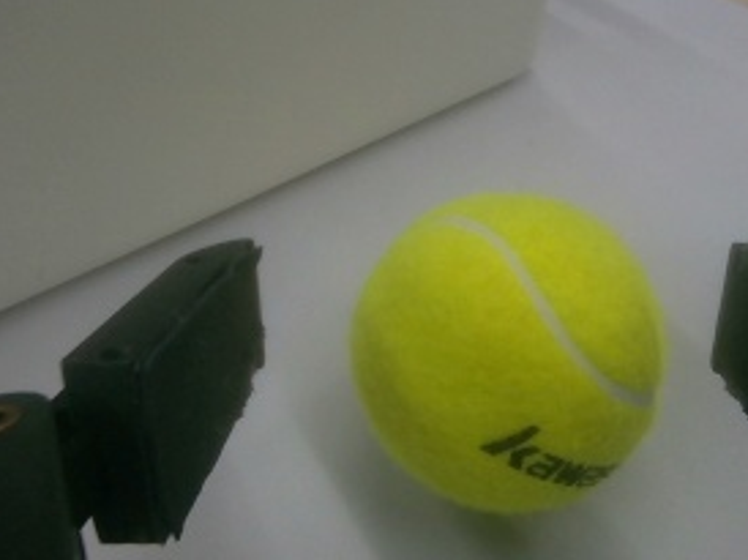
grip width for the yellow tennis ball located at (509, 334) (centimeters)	5.9
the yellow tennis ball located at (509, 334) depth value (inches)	4.0
